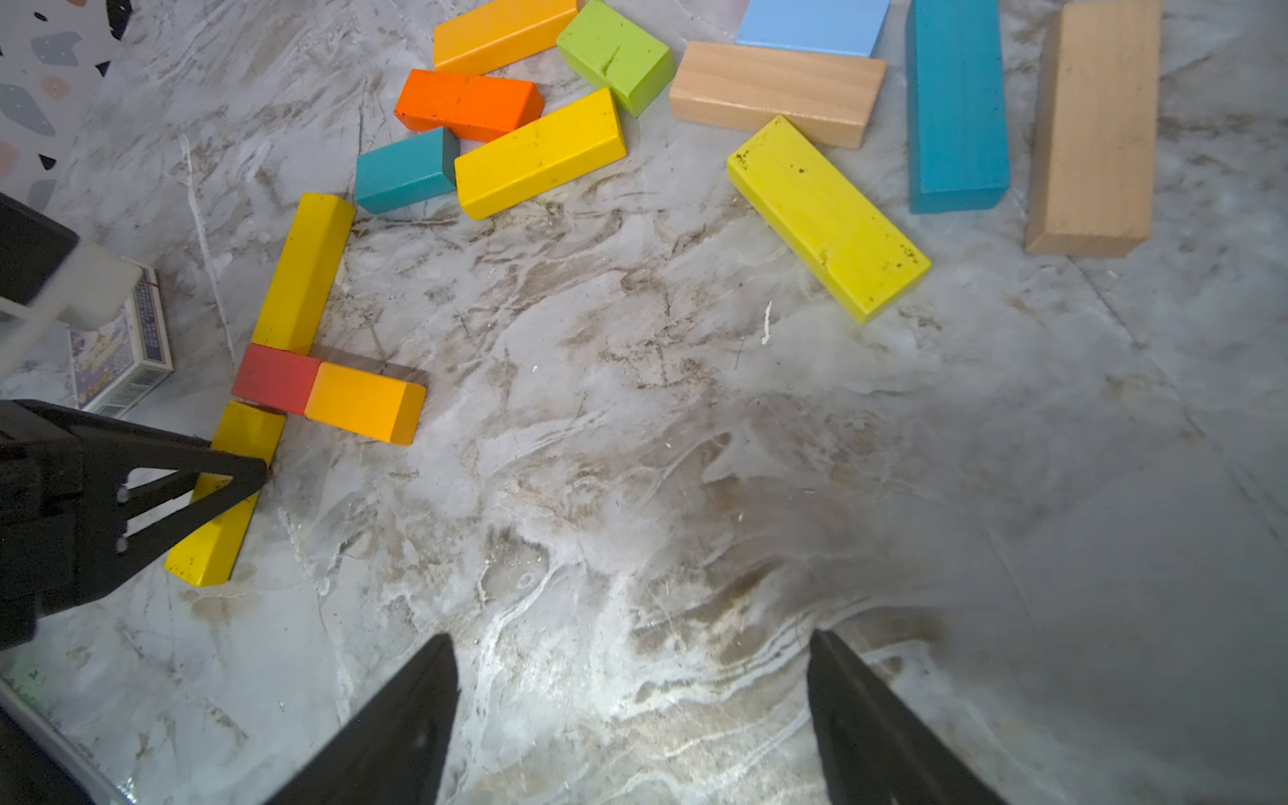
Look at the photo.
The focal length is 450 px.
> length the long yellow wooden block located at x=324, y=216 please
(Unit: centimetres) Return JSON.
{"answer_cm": 8.8}
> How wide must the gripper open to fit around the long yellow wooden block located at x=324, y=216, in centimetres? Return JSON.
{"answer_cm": 3.2}
